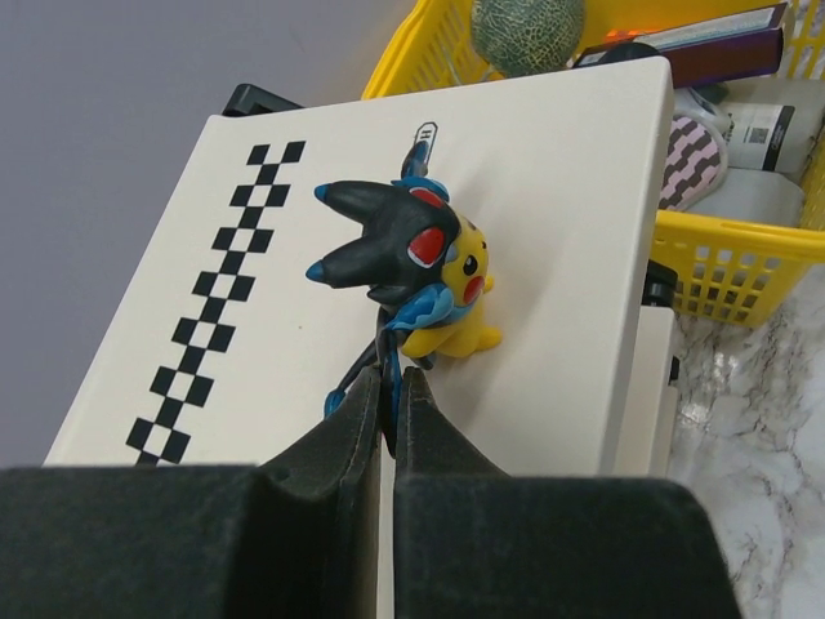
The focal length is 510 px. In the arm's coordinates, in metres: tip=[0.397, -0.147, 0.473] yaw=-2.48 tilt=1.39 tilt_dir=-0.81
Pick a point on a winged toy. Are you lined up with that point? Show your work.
Winged toy: pixel (413, 276)
Spot straight below the gripper: (394, 379)
Gap right in the picture ≈ 0.021 m
Gap up in the picture ≈ 0.013 m
Picture right, in the arm's axes = (cos(yaw), sin(yaw)) = (cos(-2.48), sin(-2.48)) = (-0.789, -0.614)
Picture up, in the arm's axes = (-sin(yaw), cos(yaw)) = (0.614, -0.789)
Move = gap right × picture right + gap up × picture up = 0.021 × (-0.789, -0.614) + 0.013 × (0.614, -0.789) = (-0.009, -0.023) m
Target = tip + move = (0.397, -0.147) + (-0.009, -0.023) = (0.388, -0.170) m
Distance to move = √((-0.009)² + (-0.023)²) = 0.025 m
Lined up (within 0.02 m)? 0.025 ≥ 0.02, so no
